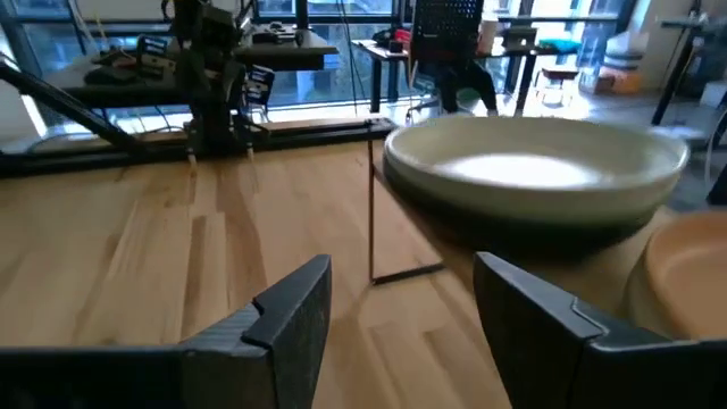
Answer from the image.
What left-right shift would put the TCP in line with the off-white plate at (534, 170) in mm? Roughly 125mm right.
Please report the left/right offset of the salmon plate at (687, 261) from the gripper. Measure in mm. For the salmon plate at (687, 261): 167mm right.
How deep is the off-white plate at (534, 170) relative to the fingertips, in the gripper's pointing direction in mm? 200mm forward.
Tell me the along-axis distance from the gripper's tips to the salmon plate at (687, 261). Measure in mm. 84mm forward.
